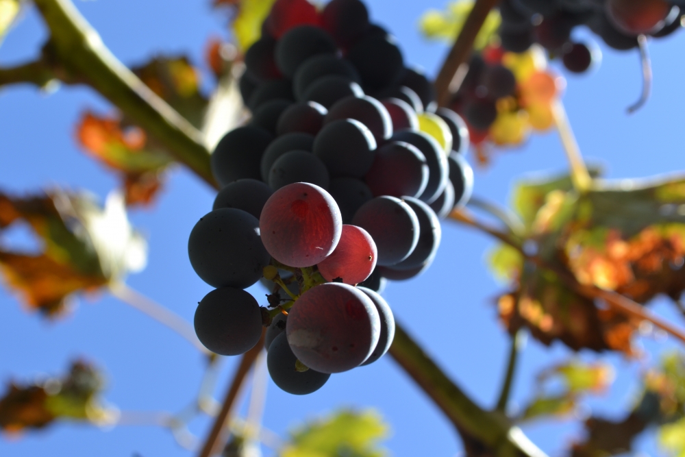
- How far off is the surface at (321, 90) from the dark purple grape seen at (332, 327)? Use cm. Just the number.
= 6.3
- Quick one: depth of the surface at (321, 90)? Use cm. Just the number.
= 17.1
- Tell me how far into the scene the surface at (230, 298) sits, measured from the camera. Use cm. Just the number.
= 13.3
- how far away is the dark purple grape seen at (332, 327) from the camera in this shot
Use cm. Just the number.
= 12.6
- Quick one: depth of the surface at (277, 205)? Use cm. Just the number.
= 13.0
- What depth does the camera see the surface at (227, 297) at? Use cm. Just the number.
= 13.3
